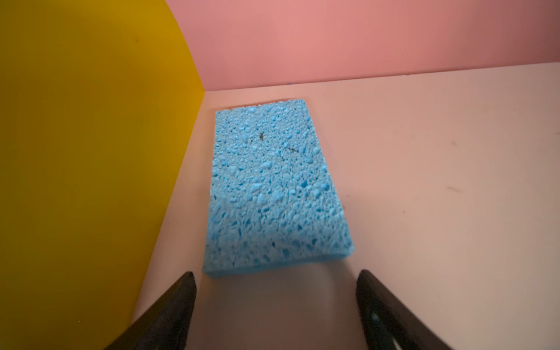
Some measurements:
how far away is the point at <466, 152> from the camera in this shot ~13.4 centimeters
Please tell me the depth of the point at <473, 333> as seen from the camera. ~8.4 centimeters
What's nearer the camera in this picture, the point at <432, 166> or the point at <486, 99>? The point at <432, 166>
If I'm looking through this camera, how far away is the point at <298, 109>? ~15.7 centimeters
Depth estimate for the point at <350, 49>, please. ~38.1 centimeters
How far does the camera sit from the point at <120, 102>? ~10.0 centimeters
